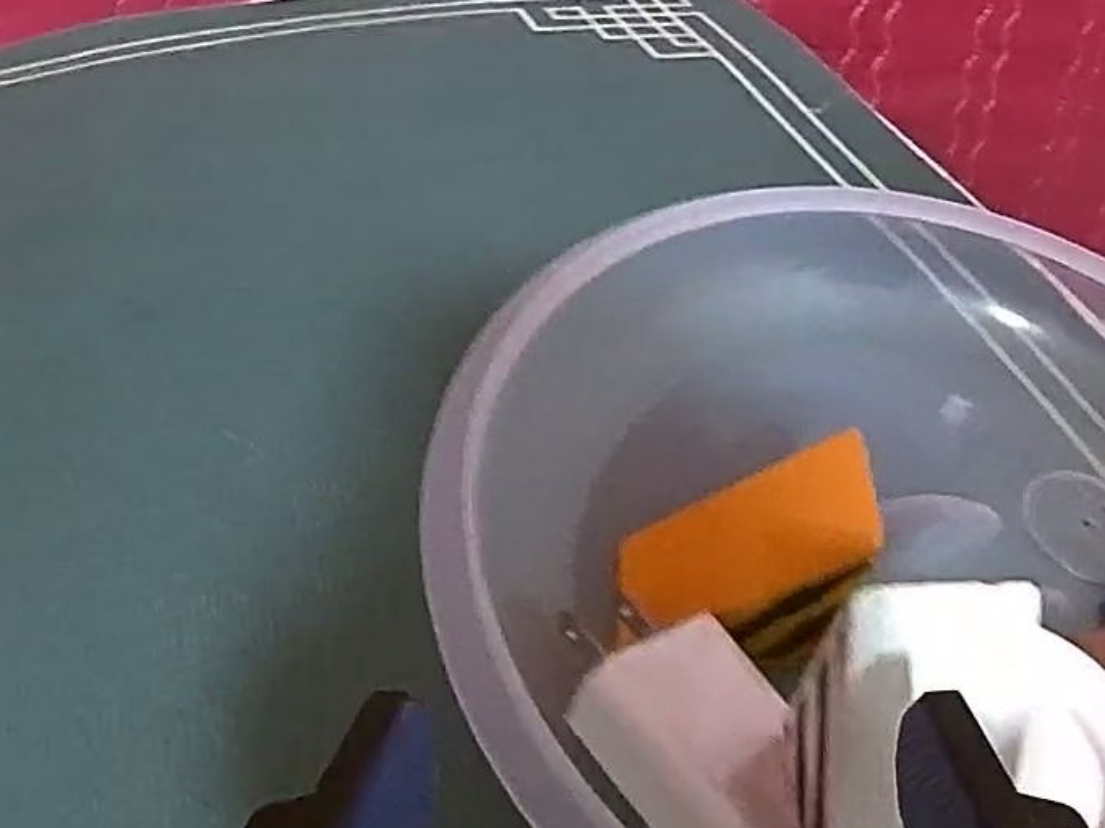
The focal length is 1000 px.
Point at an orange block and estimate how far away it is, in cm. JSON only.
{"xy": [768, 556], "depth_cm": 18.5}
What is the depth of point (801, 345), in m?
0.257
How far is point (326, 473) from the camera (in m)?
0.215
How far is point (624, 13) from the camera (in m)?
0.414
